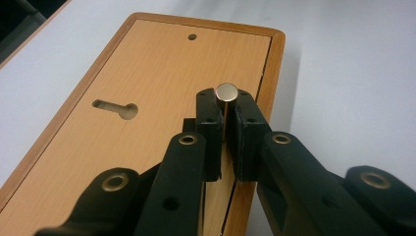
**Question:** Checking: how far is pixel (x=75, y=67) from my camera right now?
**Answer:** 253mm

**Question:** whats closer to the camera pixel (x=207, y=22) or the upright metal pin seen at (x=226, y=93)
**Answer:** The upright metal pin seen at (x=226, y=93)

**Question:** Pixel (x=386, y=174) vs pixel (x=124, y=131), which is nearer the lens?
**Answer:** Pixel (x=386, y=174)

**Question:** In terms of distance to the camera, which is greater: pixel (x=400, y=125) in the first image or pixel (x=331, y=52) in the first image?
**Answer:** Pixel (x=331, y=52) in the first image

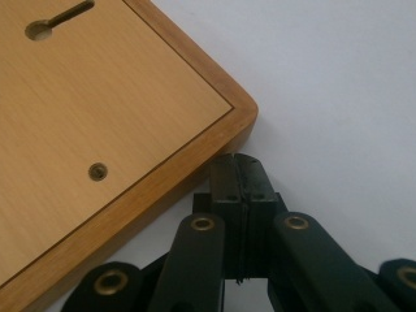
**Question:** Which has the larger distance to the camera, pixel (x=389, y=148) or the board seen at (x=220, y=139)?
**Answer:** Pixel (x=389, y=148)

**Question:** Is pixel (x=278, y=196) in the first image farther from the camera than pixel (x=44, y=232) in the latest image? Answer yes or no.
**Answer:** No

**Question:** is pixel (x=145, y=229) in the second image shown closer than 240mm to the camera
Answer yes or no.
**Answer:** Yes

